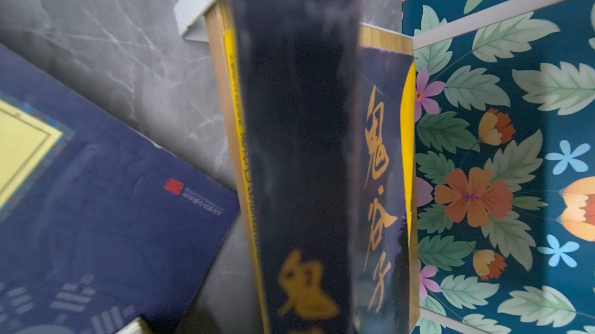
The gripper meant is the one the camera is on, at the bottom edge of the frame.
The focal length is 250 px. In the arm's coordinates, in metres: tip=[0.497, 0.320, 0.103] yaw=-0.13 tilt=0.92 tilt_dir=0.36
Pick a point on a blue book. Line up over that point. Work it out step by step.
Blue book: at (86, 226)
Where the gripper would land: (209, 265)
Gap right in the picture: about -0.053 m
Gap up in the picture: about 0.033 m
Picture right, in the arm's axes = (cos(yaw), sin(yaw)) = (cos(-0.13), sin(-0.13)) = (0.992, -0.130)
Picture up, in the arm's axes = (-sin(yaw), cos(yaw)) = (0.130, 0.992)
Move = gap right * picture right + gap up * picture up = -0.053 * (0.992, -0.130) + 0.033 * (0.130, 0.992) = (-0.048, 0.040) m
Goal = tip + move = (0.497, 0.320) + (-0.048, 0.040) = (0.449, 0.360) m
Length of the move = sqrt((-0.048)^2 + 0.040^2) = 0.062 m
Lined up before moving (within 0.02 m)? 0.062 >= 0.02, so no
